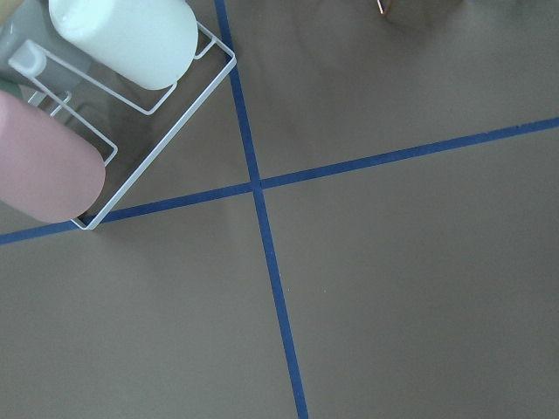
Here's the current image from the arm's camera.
Where in the image can you see a cup rack? -> (111, 90)
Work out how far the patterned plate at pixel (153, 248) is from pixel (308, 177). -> I can't answer that: there isn't a patterned plate in the photo.
